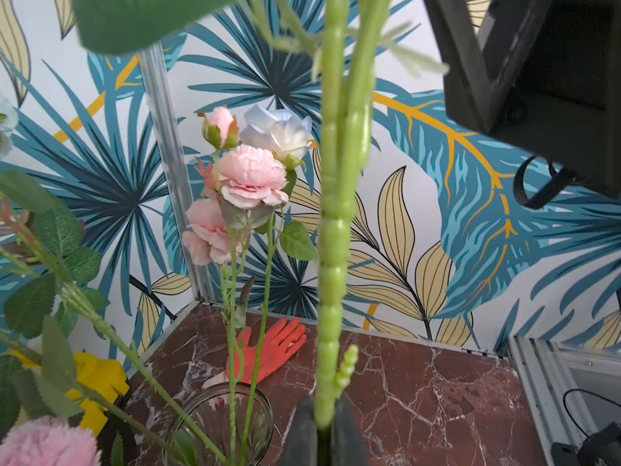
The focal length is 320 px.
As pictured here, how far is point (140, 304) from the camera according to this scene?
2.282 feet

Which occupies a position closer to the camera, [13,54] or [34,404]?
[34,404]

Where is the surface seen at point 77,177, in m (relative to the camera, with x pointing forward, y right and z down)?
(0.547, -0.388, -0.088)

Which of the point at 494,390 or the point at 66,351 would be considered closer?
the point at 66,351

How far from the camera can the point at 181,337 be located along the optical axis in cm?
72.1

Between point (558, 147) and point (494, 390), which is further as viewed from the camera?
point (494, 390)

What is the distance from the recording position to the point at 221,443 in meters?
0.338

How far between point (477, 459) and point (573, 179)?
50.5cm

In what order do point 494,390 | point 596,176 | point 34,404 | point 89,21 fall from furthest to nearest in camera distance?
point 494,390, point 34,404, point 596,176, point 89,21

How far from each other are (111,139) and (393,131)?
1.685 ft

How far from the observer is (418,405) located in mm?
551

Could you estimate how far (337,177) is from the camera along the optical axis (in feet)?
0.198

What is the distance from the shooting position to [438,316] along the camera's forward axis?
2.302ft

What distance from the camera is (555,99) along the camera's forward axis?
0.380 feet

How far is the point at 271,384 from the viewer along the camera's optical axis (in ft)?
1.979

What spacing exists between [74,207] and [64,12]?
0.926 feet

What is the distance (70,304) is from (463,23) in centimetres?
31.8

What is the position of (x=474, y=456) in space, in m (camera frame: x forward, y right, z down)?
(0.479, 0.248, 0.314)

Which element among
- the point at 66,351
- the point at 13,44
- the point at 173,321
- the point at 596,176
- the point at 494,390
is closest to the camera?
the point at 596,176

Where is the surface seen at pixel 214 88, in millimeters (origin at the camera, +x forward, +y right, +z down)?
(633, -188, -268)

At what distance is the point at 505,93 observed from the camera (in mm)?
122

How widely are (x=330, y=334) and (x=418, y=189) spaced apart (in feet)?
1.851

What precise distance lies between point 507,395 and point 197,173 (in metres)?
0.744
